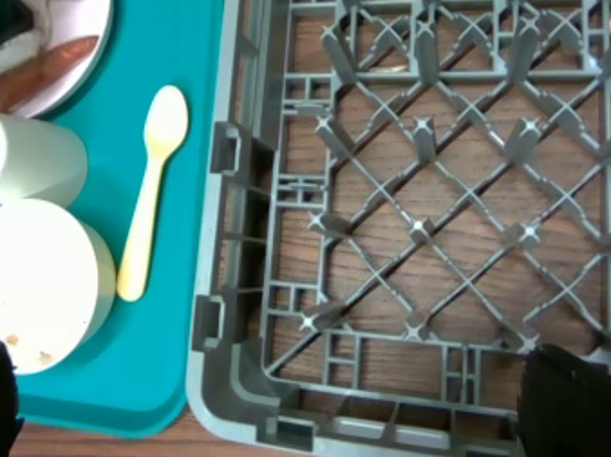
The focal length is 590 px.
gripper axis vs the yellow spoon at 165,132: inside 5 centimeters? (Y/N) N
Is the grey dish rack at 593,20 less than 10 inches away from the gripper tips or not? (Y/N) N
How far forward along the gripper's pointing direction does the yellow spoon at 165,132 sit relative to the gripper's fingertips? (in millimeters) 334
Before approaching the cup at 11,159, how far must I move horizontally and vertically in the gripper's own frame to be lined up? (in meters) left by 0.171; down by 0.091
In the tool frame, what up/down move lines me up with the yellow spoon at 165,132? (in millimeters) down by 92
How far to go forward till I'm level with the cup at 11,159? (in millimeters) 282
